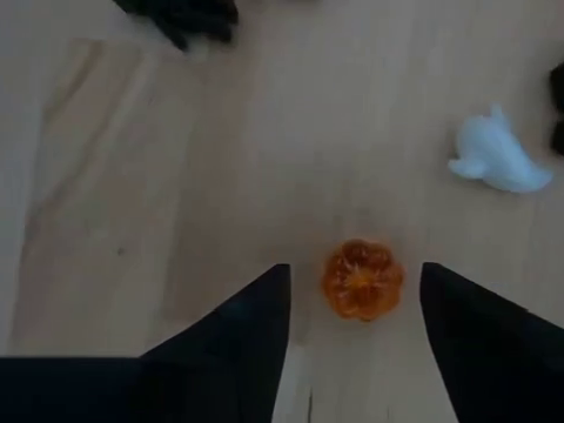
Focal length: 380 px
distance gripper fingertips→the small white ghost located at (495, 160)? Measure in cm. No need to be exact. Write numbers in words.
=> Five centimetres
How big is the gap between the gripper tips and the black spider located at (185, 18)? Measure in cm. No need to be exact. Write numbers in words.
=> Eight centimetres
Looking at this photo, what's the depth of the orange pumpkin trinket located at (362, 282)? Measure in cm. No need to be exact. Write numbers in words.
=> Eleven centimetres
